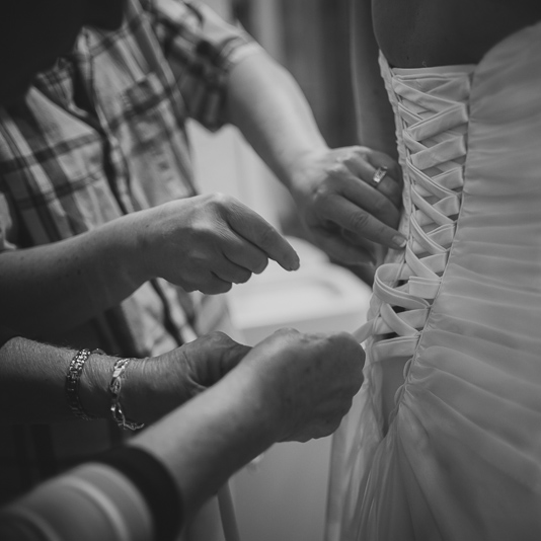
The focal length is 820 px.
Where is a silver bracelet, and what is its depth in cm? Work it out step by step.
Location: (116, 397)
Endpoints: (116, 363), (125, 429)
Size in pixels = √((125 − 116)² + (429 − 363)²) = 67 px
Real size ≈ 5.8 cm
Distance = focal length × real size ÷ size in pixels = 820 × 5.8 ÷ 67 = 71.0 cm
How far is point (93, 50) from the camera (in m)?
0.948
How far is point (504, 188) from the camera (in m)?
0.677
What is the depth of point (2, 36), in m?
0.582
